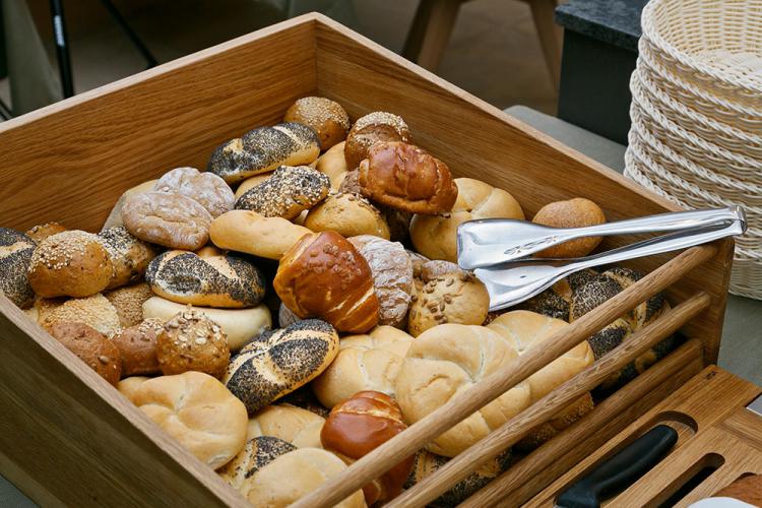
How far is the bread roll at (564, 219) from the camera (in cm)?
135.7
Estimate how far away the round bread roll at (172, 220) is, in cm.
136.0
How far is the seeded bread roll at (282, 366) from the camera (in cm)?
124.3
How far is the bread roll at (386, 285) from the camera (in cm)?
132.9
